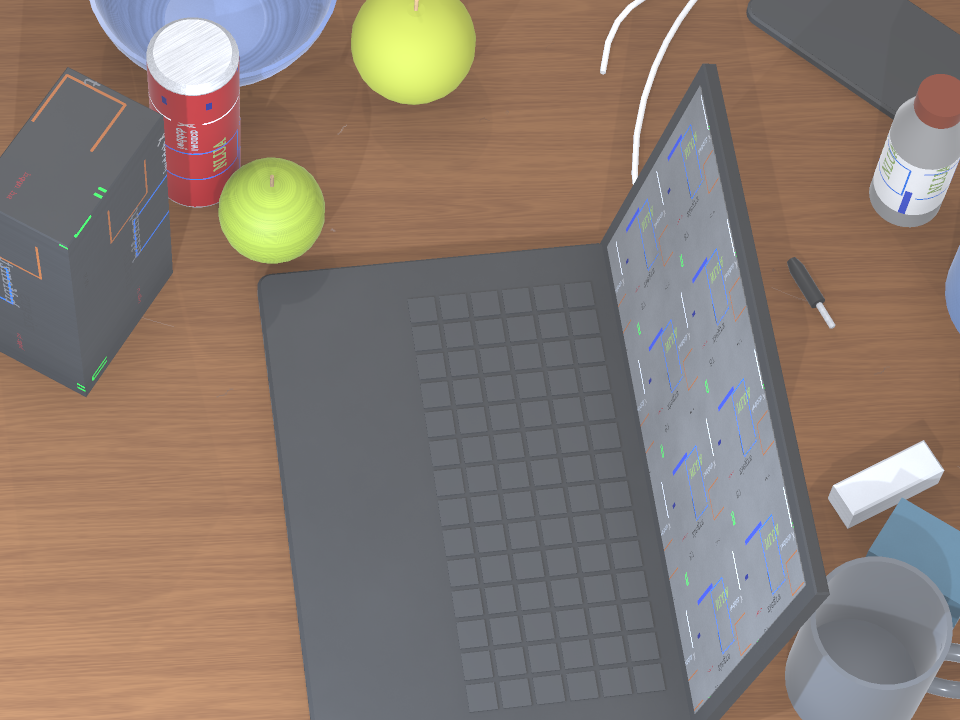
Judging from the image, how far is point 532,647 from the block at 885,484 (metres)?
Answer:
I get 0.23 metres.
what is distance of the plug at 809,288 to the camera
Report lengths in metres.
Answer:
Around 1.75 metres.
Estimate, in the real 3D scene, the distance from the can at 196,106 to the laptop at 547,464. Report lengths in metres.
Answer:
Straight line: 0.29 metres.
